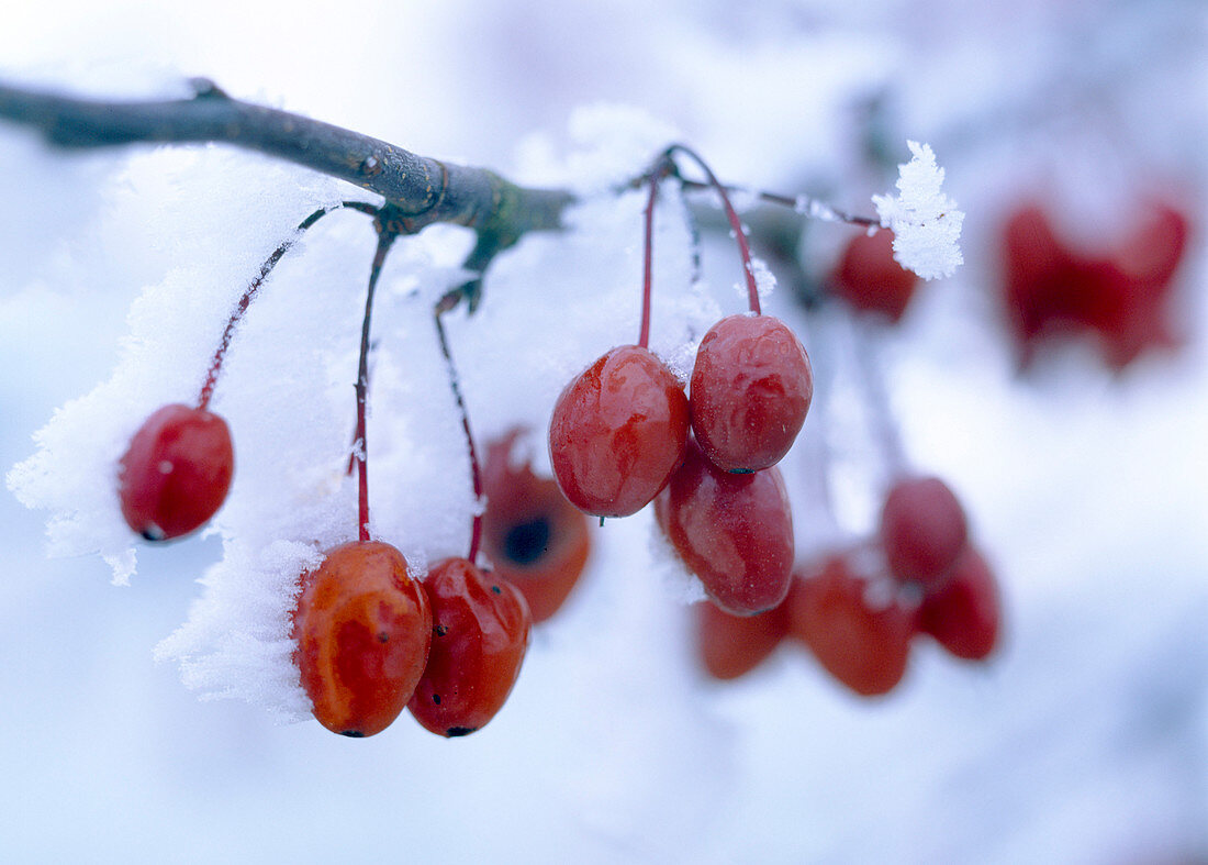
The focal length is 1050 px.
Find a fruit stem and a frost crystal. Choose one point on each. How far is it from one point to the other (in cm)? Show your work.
Fruit stem: at (362, 386), depth ~ 7.3 cm
Frost crystal: at (921, 217), depth ~ 7.0 cm
Offset across the image ~ 4.0 cm
Depth offset = 7.3 - 7.0 = 0.3 cm
Straight-line distance = sqrt(offset across the image**2 + depth offset**2) = sqrt(4.0**2 + 0.3**2) = 4.0 cm
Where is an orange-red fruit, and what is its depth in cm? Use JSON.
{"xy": [361, 638], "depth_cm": 6.5}
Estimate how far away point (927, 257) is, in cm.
7.0
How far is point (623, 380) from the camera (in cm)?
6.7
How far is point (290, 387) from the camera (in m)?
0.076
